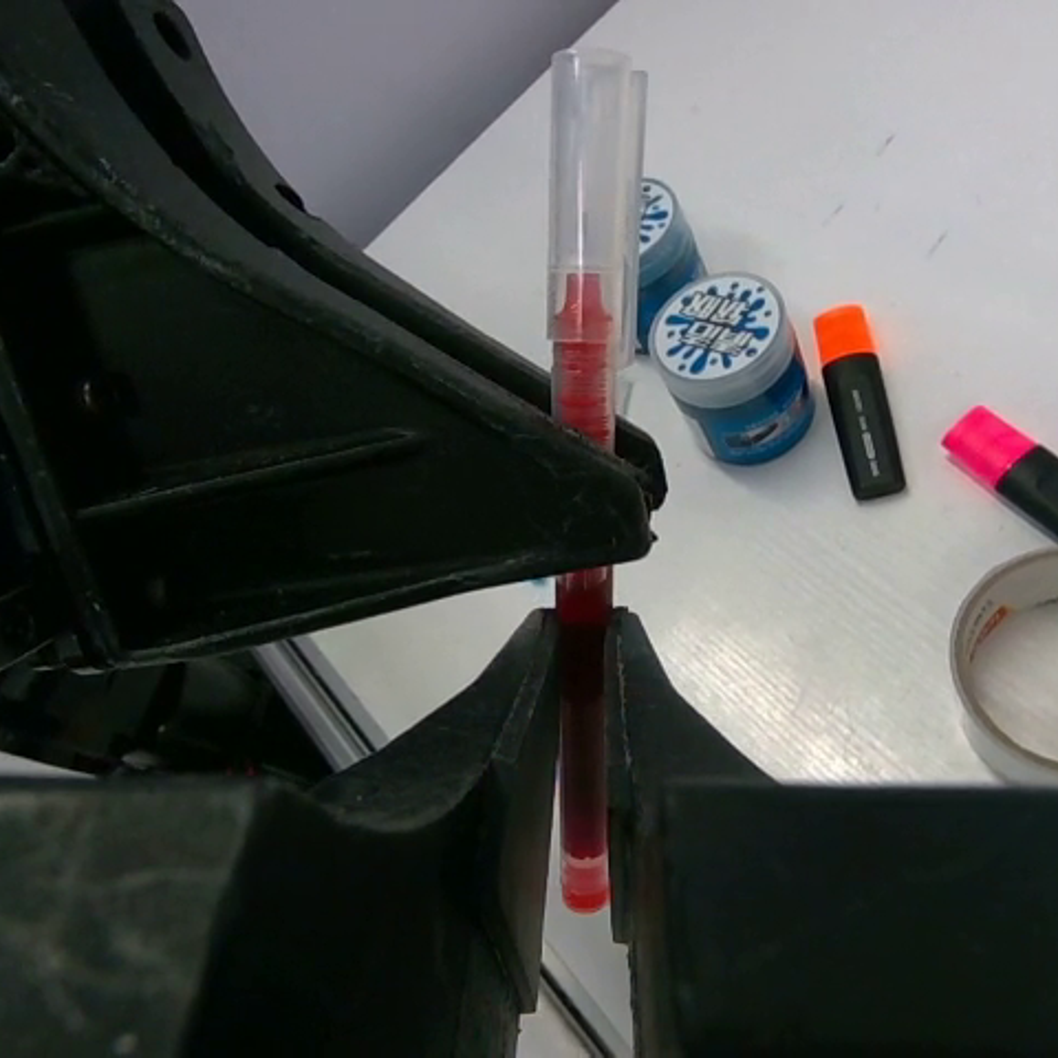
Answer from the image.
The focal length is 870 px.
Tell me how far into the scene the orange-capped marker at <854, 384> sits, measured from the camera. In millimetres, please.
About 411 mm

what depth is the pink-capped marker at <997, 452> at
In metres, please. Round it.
About 0.37 m

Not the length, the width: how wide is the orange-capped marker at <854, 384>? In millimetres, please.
About 26 mm

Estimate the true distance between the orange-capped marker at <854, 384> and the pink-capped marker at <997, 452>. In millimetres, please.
About 75 mm

